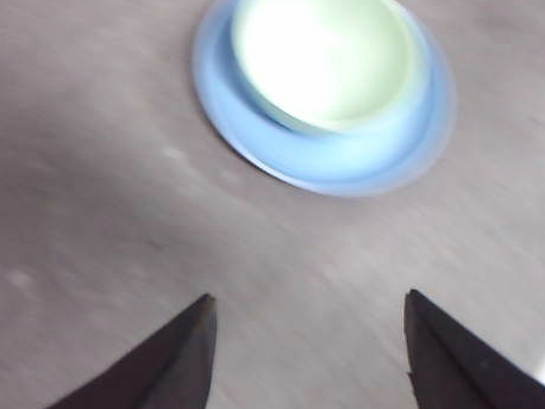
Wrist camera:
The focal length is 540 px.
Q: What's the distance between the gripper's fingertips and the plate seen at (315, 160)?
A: 29.6 centimetres.
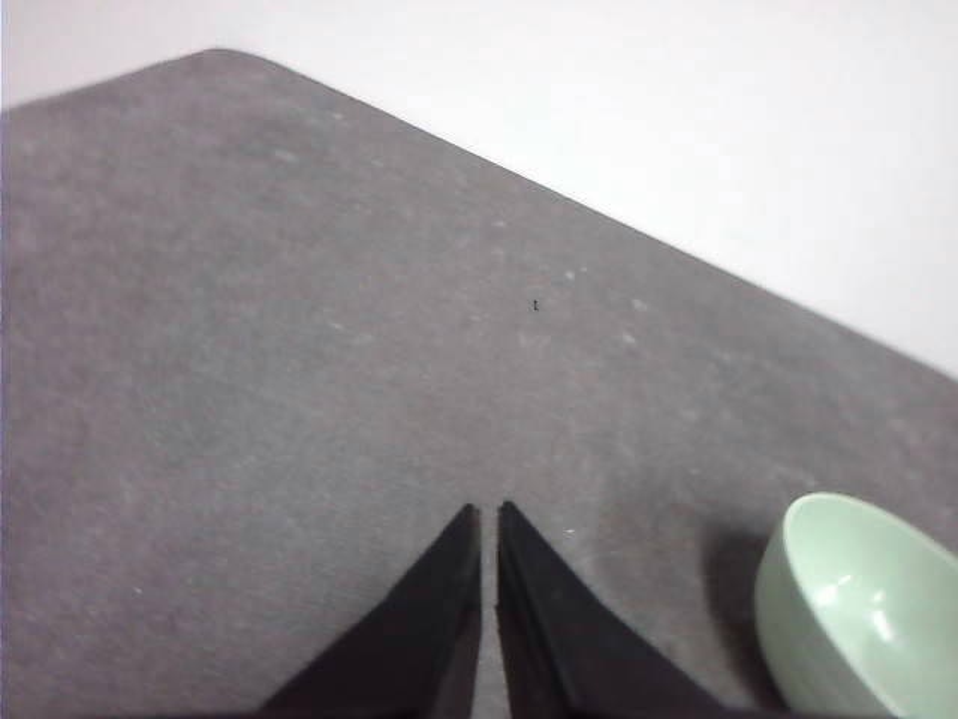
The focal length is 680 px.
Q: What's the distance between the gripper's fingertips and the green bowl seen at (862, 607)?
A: 29.0 centimetres.
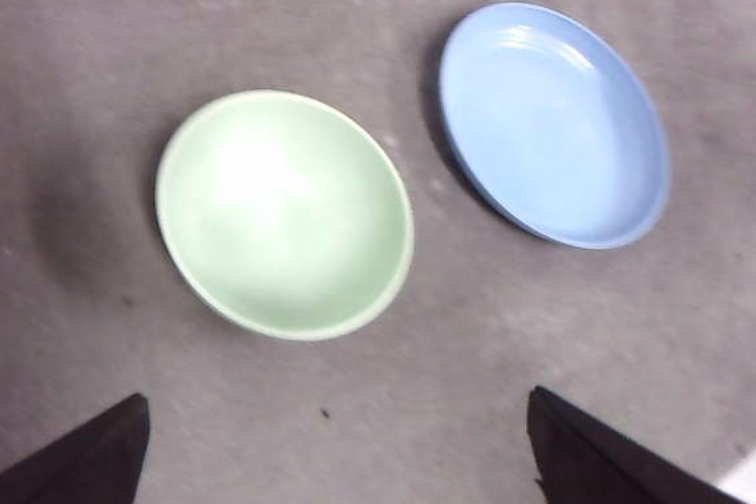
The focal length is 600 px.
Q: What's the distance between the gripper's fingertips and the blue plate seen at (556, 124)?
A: 41.6 centimetres.
